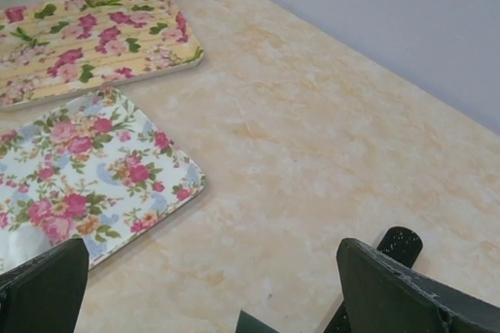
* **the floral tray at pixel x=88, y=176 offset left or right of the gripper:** Left by 15.4 centimeters
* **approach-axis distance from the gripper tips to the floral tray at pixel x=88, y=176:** 25.0 centimeters
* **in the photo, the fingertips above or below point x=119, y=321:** Above
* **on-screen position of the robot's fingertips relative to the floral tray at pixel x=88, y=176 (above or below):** Below
